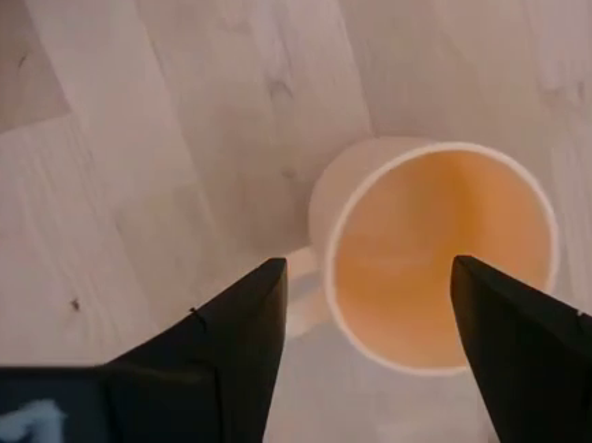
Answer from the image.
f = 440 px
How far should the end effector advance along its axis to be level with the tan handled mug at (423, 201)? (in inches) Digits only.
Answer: 5.0
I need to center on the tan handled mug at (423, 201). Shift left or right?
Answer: right
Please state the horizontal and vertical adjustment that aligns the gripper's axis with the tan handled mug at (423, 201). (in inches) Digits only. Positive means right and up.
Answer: [1.6, -1.1]
